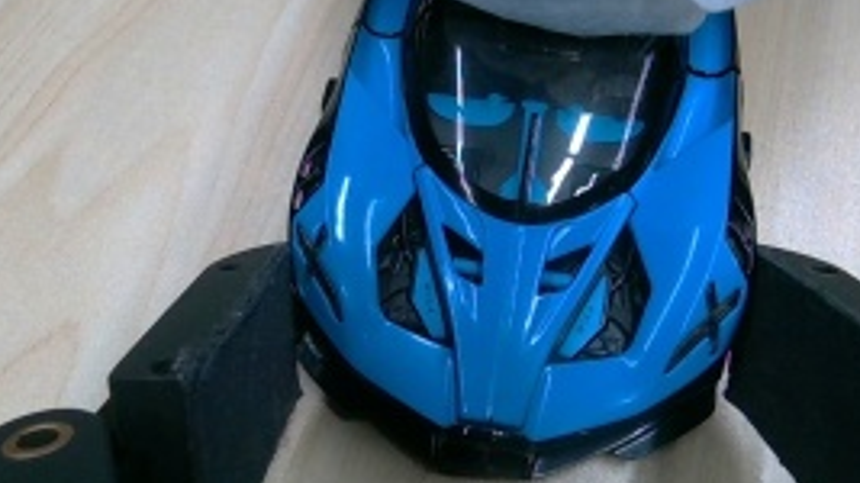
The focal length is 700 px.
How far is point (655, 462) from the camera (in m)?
0.106
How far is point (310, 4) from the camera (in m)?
0.150
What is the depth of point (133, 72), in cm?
14.2
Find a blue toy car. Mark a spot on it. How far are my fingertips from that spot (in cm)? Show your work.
Where the fingertips would meet: pixel (517, 285), depth ≈ 11.2 cm
Blue toy car: pixel (523, 223), depth ≈ 8.8 cm
Ahead = object depth − fingertip depth = 8.8 − 11.2 = -2.4 cm
Right of the fingertips ≈ -0.2 cm
Down from the fingertips ≈ -0.9 cm
Straight-line distance = √(ahead² + right² + down²) = √((-2.4)² + (-0.2)² + (-0.9)²) = 2.6 cm
